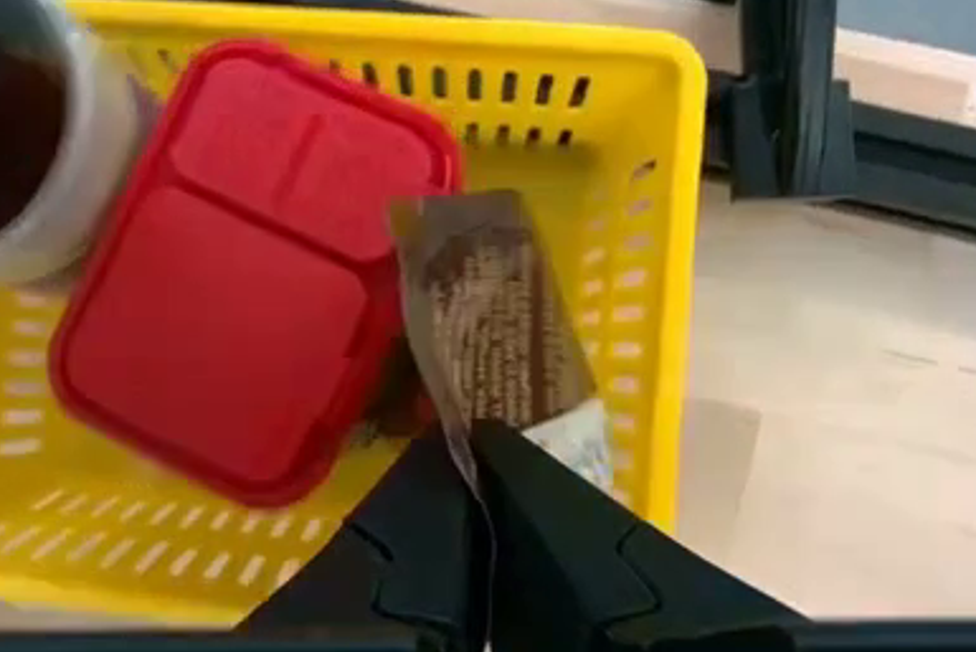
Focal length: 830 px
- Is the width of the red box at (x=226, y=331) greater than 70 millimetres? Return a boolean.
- false
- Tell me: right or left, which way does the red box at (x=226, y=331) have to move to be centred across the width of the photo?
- right
